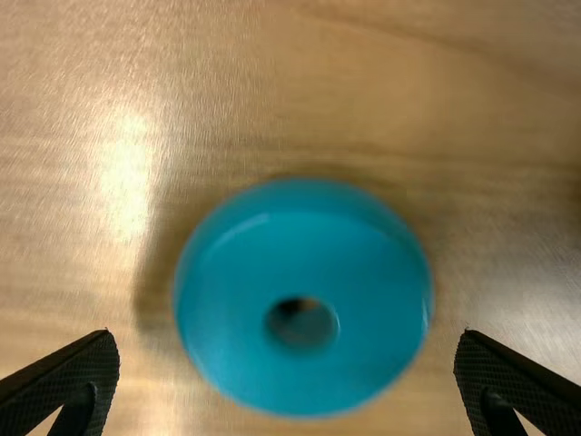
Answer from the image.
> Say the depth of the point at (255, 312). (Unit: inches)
Approximately 3.2in.
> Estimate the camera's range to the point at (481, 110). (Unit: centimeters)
Approximately 8.3cm.
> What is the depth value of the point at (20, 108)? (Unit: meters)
Approximately 0.086m.
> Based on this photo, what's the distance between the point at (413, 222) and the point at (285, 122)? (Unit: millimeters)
Approximately 43mm.
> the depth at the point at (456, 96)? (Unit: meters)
Approximately 0.082m.
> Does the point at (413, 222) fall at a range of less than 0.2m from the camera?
Yes.
